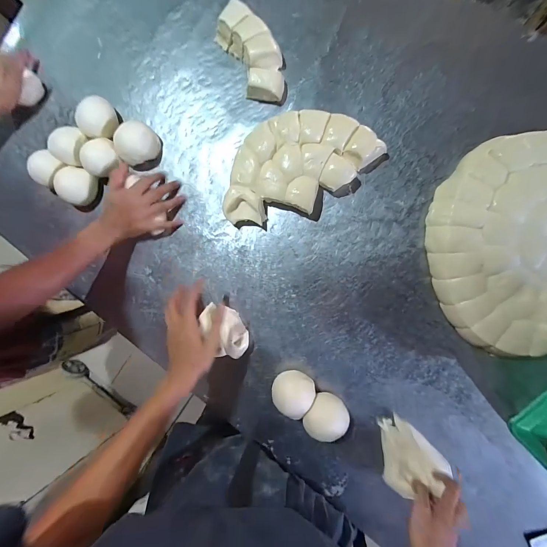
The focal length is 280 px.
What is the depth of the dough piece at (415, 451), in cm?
47.8
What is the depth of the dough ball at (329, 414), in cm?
51.6
